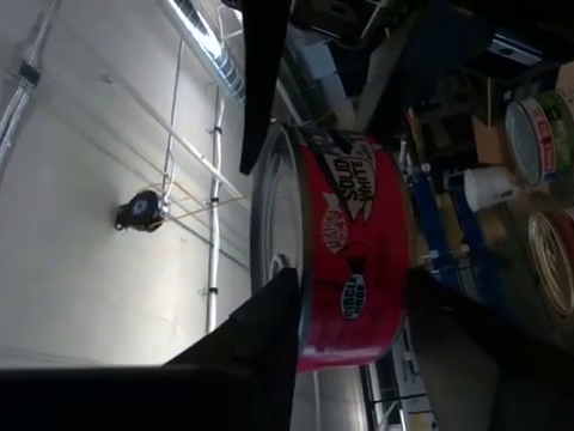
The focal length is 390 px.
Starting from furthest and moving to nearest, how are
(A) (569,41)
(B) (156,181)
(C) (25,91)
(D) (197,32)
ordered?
1. (D) (197,32)
2. (B) (156,181)
3. (C) (25,91)
4. (A) (569,41)

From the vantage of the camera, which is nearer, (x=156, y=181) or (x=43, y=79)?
(x=43, y=79)

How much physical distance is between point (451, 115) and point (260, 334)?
3720mm

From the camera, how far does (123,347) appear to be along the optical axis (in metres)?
2.260

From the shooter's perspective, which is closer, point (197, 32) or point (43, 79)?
point (43, 79)

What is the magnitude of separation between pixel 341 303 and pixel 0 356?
2165 millimetres

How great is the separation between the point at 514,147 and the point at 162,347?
98.11 inches

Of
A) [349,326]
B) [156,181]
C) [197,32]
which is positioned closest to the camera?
[349,326]

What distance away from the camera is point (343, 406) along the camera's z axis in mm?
4030

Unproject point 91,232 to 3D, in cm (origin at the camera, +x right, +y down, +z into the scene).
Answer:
(-109.7, 9.9, 229.9)

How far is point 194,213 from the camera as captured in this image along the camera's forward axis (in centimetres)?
307.1

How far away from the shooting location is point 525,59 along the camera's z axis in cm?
14.3

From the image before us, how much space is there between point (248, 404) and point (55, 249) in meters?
2.374

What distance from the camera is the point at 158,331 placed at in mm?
2483

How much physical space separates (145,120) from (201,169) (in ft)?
1.831

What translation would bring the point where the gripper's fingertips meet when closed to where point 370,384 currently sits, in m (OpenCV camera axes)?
(0.903, 1.857, 4.085)

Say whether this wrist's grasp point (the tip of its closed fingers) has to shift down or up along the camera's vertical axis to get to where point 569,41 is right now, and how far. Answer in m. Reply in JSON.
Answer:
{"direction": "up", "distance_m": 0.081}

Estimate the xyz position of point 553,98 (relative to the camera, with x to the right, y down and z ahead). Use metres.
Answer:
(0.239, -0.105, 0.324)

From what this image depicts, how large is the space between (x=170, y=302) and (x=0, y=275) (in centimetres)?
96.9

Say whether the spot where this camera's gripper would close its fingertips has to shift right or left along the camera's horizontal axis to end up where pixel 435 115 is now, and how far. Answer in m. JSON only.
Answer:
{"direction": "right", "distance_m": 1.333}

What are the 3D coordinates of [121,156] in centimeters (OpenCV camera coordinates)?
(-106.9, -38.5, 263.8)

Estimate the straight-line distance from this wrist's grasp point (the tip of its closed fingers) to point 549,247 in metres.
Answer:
0.265

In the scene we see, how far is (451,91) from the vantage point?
321.0 centimetres

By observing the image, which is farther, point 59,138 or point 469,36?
point 59,138

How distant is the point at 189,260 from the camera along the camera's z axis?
289.1cm

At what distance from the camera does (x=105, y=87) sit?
269.1 centimetres

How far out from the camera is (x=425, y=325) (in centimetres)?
8.5
